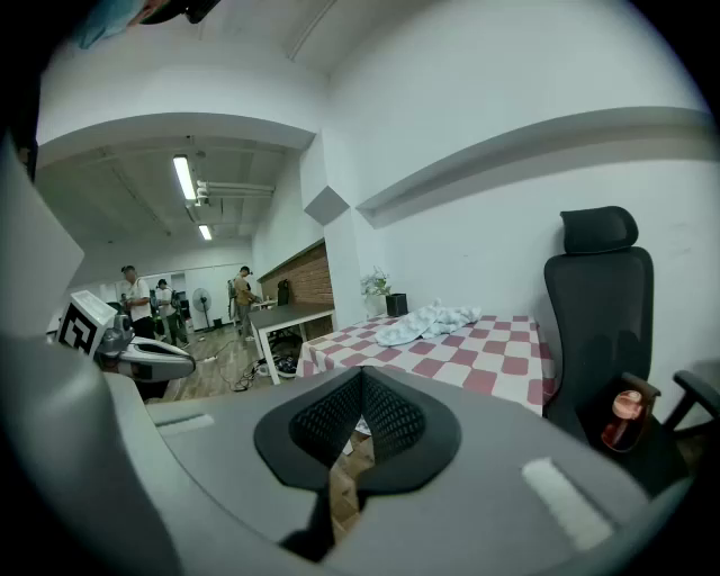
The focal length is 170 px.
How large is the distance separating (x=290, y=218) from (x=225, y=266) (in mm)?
4742

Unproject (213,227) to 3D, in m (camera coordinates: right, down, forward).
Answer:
(-4.470, -1.668, 3.979)

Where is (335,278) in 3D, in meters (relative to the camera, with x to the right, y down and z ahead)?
(-0.209, -0.039, 1.330)

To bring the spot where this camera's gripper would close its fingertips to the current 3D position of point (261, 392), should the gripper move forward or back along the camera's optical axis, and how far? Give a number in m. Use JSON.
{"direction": "back", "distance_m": 0.048}

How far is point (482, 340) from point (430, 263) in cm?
53.1

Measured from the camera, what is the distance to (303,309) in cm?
186.0

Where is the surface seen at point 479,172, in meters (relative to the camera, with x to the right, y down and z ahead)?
(0.559, -0.526, 0.622)

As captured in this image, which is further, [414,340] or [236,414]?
[414,340]

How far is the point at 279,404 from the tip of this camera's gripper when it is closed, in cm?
5.9

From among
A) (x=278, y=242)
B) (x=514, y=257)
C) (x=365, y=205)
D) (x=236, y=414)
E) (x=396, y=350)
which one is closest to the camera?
(x=236, y=414)

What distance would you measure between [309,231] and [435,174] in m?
1.360

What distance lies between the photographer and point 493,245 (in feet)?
2.131

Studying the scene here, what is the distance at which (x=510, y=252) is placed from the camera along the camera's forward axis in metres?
0.597

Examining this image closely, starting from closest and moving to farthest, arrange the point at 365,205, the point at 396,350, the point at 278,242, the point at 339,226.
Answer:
the point at 396,350
the point at 365,205
the point at 339,226
the point at 278,242

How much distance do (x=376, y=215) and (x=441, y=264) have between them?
23.25 inches

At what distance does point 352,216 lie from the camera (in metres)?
1.077

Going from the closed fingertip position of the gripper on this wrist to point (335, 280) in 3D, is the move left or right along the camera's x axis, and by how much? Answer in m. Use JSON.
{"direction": "left", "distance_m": 0.202}

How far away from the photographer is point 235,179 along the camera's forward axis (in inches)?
95.89

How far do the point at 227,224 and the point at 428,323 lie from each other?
5670 millimetres

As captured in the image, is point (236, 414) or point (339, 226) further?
point (339, 226)

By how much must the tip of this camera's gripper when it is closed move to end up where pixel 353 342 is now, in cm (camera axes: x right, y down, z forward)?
(-2.6, 18.6, 55.2)

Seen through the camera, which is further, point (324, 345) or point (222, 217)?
point (222, 217)

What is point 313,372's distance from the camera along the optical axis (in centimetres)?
66.3

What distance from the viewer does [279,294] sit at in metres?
3.002

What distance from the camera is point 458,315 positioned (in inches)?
23.14

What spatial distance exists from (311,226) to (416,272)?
125.3 cm

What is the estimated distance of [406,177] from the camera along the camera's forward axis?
2.499ft
